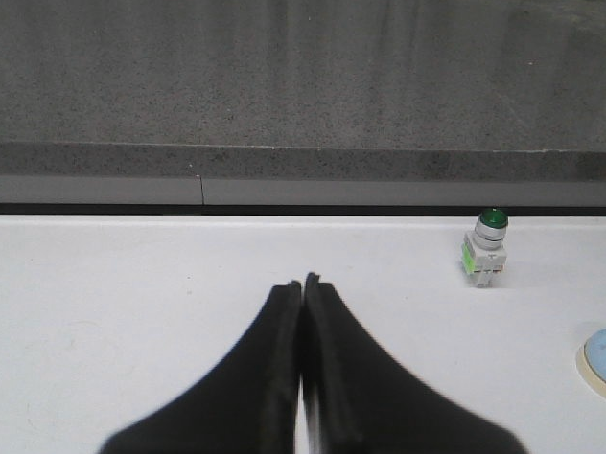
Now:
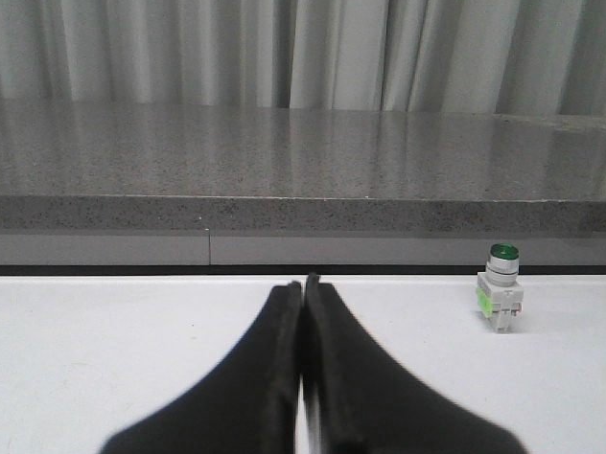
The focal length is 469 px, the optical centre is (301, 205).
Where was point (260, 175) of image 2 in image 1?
[252, 110]
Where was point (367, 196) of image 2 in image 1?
[363, 145]
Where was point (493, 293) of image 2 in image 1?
[477, 256]
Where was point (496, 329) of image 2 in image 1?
[476, 284]
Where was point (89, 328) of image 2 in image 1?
[90, 279]
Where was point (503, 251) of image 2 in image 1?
[493, 219]
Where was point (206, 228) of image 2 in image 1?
[197, 175]
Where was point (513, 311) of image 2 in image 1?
[494, 271]
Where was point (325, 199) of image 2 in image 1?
[319, 149]
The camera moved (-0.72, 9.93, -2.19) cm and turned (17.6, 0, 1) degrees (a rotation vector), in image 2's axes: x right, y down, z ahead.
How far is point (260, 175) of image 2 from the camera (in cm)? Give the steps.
Match in image 1: (252, 110)
Lens distortion: small
Corrected for the turn = (252, 110) rotated by (-17.6, 0, -1) degrees = (252, 256)
Parallax in y = 256 - 175 = 81 px
Pixels from centre = 256 - 205 = 51 px
Depth = (focal length * move down - pixels from centre * move ahead) / parallax = (469 * 9.93 - 51 * (-2.19)) / 81 = (4657.17 - (-111.69)) / 81 = 4768.86 / 81 = 58.9 cm
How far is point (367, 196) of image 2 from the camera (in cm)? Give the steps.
Match in image 1: (363, 145)
Lens distortion: small
Corrected for the turn = (363, 145) rotated by (-17.6, 0, -1) degrees = (364, 289)
Parallax in y = 289 - 196 = 93 px
Pixels from centre = 289 - 205 = 84 px
Depth = (focal length * move down - pixels from centre * move ahead) / parallax = (469 * 9.93 - 84 * (-2.19)) / 93 = (4657.17 - (-183.96)) / 93 = 4841.13 / 93 = 52.1 cm
